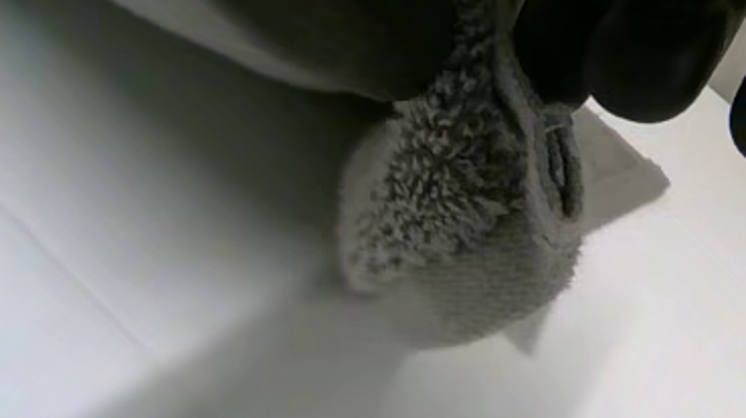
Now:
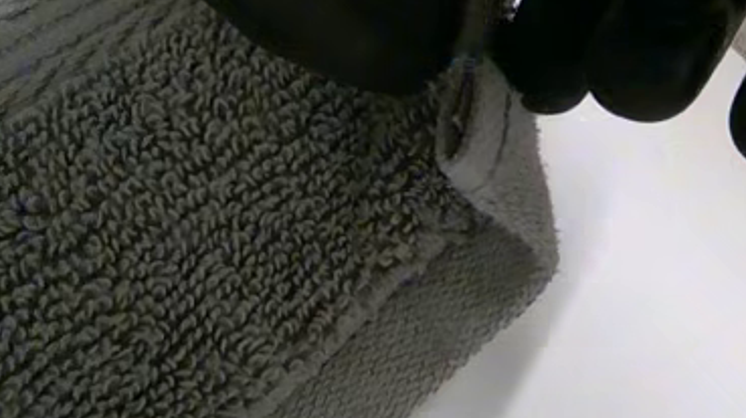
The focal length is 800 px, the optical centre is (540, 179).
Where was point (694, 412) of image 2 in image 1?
out of view
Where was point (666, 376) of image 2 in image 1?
out of view
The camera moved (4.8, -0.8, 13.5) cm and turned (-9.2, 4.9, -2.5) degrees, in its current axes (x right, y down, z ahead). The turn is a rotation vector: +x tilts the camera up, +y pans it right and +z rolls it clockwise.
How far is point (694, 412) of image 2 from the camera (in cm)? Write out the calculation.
Match in image 1: out of view, so can't triangulate
Estimated depth ≈ 25.4 cm
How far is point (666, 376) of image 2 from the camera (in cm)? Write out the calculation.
Match in image 1: out of view, so can't triangulate
Estimated depth ≈ 25.6 cm
